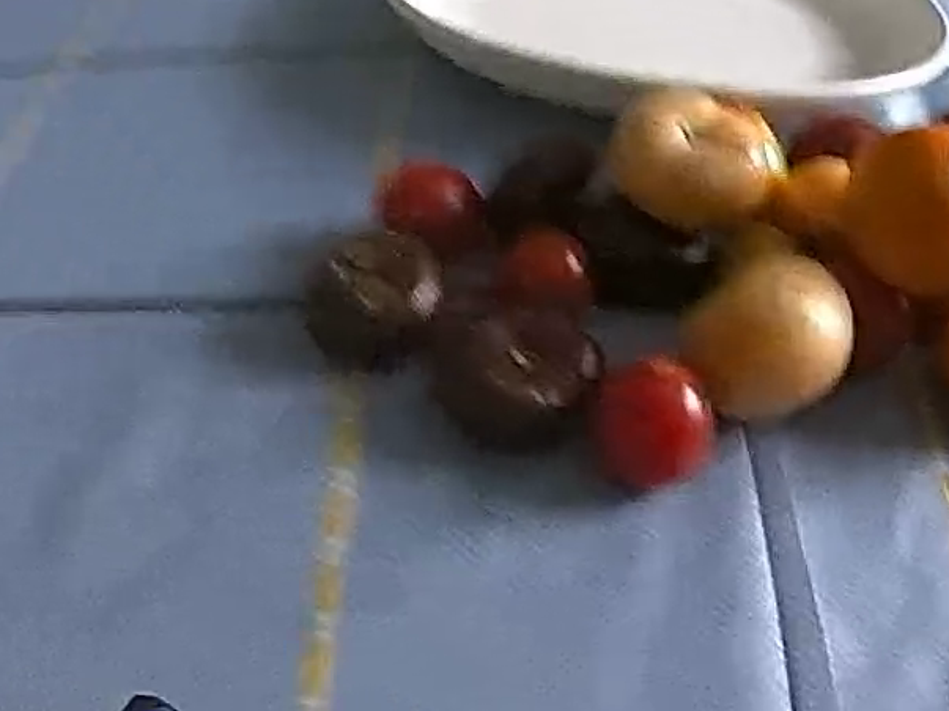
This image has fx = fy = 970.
Scanning the image column by column from left to right, which do you reach first, the wrinkled dark fruit at pixel 370,290 or the small glossy red fruit at pixel 650,411?
The wrinkled dark fruit.
If the image were flipped so that left becomes right, which side of the small glossy red fruit at pixel 650,411 would the wrinkled dark fruit at pixel 370,290 be on, right or left?
Right.
